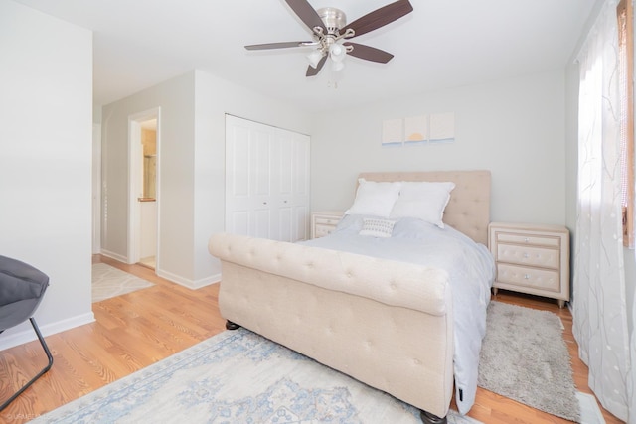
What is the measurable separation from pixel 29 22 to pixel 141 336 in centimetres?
238

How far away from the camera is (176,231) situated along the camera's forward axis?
3293mm

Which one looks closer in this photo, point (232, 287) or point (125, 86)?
point (232, 287)

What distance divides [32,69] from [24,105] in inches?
10.7

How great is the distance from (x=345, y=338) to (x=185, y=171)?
2.54m

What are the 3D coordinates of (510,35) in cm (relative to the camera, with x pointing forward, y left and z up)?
(229, -154, 142)

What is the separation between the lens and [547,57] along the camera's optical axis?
2.65m

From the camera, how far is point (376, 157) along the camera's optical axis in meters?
4.03

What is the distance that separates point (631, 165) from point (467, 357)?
3.94 ft

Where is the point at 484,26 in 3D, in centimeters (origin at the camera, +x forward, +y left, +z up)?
(217, -126, 141)

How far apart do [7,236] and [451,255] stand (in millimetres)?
3059

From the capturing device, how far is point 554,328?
2258 millimetres

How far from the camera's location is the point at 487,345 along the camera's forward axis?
2014 mm

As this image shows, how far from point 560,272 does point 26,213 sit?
173 inches

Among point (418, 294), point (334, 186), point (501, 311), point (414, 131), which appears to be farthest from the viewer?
point (334, 186)

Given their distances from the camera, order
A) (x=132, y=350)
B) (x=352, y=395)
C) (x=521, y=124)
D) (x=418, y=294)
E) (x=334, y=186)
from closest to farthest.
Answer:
(x=418, y=294) < (x=352, y=395) < (x=132, y=350) < (x=521, y=124) < (x=334, y=186)

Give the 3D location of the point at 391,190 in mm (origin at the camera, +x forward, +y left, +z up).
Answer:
(3221, -822, 246)

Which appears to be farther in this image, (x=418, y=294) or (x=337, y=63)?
(x=337, y=63)

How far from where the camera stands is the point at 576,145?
2.41 m

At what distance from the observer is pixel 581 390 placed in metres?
1.56

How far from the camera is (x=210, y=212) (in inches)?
127

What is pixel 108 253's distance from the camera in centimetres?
451

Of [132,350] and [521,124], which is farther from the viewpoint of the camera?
[521,124]
